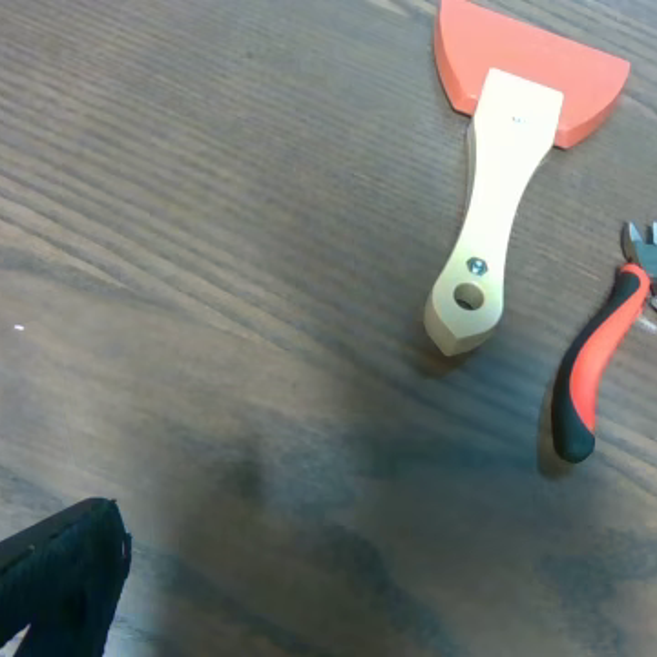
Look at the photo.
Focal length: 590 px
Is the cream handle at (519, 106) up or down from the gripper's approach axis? Up.
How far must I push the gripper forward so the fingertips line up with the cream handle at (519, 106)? Roughly 18.7 centimetres.
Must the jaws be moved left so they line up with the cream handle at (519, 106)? No.
